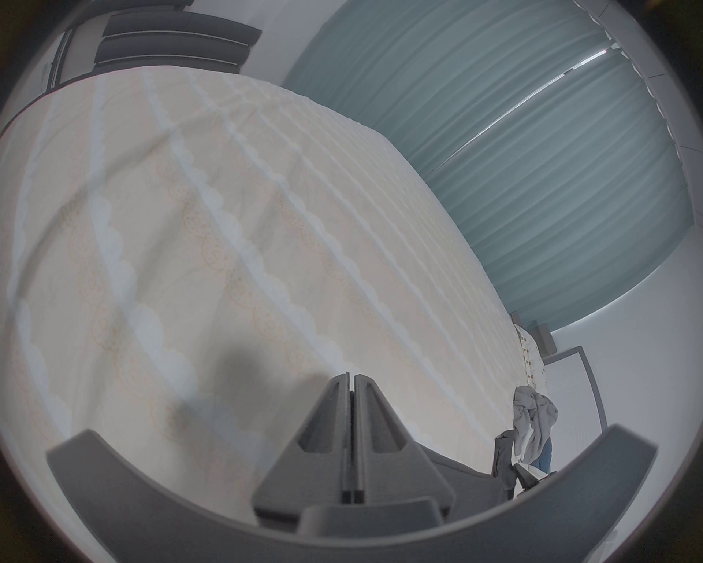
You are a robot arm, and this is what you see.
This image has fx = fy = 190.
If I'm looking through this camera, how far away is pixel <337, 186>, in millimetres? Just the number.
243

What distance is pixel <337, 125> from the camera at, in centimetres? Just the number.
41.5

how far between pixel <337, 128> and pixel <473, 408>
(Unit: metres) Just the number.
0.644

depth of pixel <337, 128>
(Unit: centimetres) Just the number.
39.5

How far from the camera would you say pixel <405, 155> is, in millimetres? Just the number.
1202

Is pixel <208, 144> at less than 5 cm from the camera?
No

